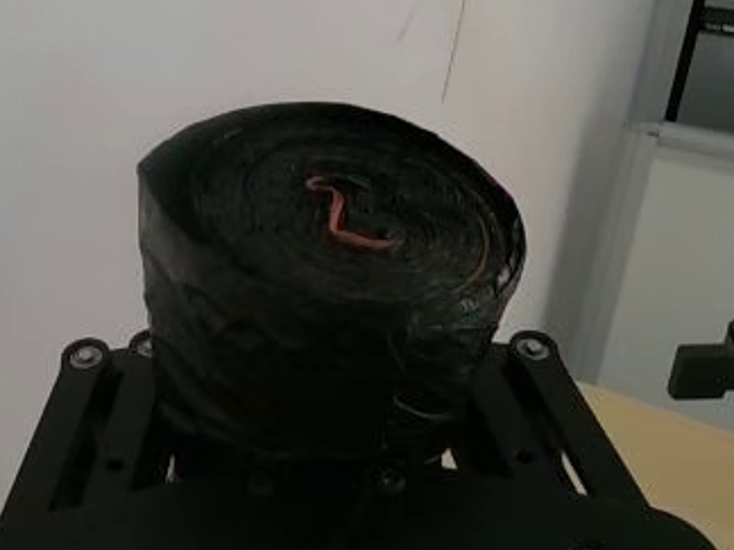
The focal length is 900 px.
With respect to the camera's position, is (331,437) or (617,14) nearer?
(331,437)

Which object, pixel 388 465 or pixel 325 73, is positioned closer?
pixel 388 465

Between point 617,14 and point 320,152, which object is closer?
point 320,152

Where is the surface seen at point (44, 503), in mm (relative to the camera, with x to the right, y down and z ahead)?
(-47, 33, 129)

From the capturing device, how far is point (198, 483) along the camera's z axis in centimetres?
12.7

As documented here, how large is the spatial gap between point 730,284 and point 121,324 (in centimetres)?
81.4

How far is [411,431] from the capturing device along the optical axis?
0.451 ft

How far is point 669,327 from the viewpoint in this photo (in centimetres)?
98.6

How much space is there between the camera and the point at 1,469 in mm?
247

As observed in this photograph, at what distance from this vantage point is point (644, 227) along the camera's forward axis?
3.216 ft

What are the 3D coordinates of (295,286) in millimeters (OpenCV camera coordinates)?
(-10, 1, 118)

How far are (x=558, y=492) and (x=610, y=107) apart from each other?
0.915 metres

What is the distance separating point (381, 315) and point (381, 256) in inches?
0.44

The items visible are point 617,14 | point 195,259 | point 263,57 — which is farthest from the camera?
point 617,14

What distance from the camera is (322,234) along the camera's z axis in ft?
0.416

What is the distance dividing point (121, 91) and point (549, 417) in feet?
0.548

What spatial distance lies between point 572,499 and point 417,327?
0.034 m

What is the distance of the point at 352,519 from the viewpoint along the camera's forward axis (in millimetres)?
125

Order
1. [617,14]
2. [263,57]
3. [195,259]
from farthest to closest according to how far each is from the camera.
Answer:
[617,14] > [263,57] > [195,259]

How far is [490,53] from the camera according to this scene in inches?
22.32

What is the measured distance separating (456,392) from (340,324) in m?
0.026

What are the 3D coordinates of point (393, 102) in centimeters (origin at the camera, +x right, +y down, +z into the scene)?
(1.3, -8.7, 45.0)

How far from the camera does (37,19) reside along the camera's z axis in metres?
0.220
